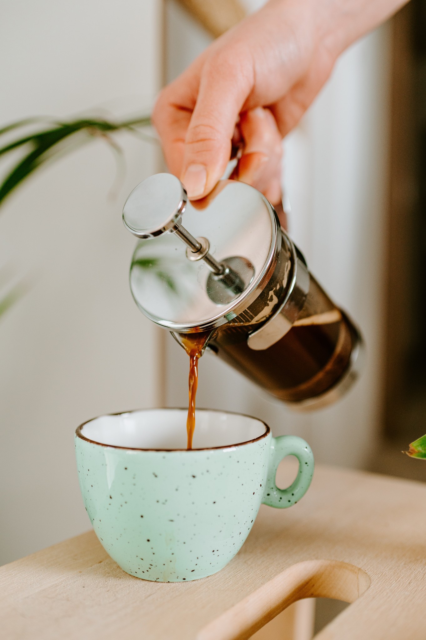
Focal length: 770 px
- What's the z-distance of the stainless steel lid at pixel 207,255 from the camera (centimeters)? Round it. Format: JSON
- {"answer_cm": 38}
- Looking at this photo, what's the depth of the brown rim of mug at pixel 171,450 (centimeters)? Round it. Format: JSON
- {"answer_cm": 35}
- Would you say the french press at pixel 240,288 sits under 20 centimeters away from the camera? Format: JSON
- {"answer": false}
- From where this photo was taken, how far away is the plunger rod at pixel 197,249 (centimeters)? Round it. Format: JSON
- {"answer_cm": 38}
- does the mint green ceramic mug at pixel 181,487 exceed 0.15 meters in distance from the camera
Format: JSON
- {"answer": true}
